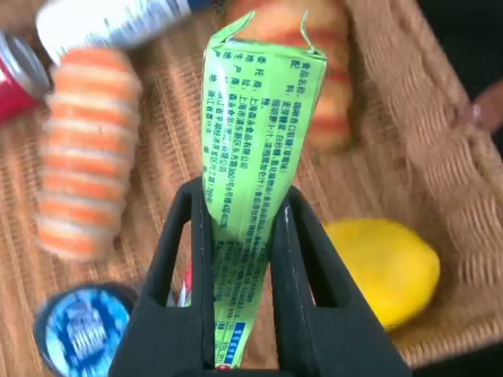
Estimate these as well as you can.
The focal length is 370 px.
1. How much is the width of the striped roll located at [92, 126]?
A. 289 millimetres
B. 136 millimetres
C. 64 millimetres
C. 64 millimetres
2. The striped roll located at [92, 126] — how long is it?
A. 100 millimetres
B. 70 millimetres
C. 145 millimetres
C. 145 millimetres
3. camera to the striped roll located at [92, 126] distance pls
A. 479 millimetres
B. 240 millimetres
B. 240 millimetres
